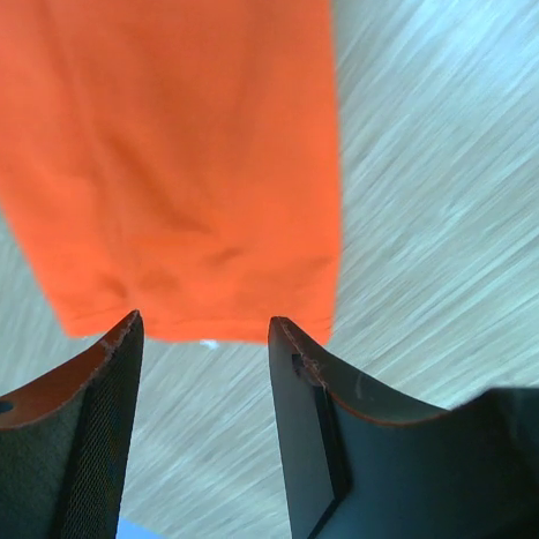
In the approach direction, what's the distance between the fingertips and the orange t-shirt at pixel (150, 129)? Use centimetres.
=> approximately 11.7 cm
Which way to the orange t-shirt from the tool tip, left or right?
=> left
